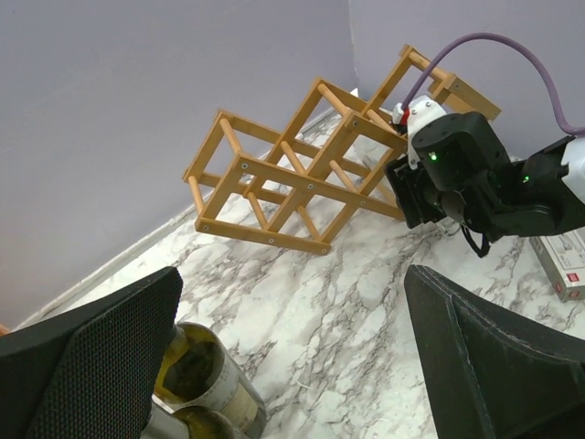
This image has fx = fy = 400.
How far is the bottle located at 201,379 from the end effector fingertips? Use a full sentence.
The bottle located at 201,379 sits 251 mm from the gripper's fingertips.
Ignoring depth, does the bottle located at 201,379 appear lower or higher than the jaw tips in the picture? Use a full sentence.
In the picture, the bottle located at 201,379 appears lower than the jaw tips.
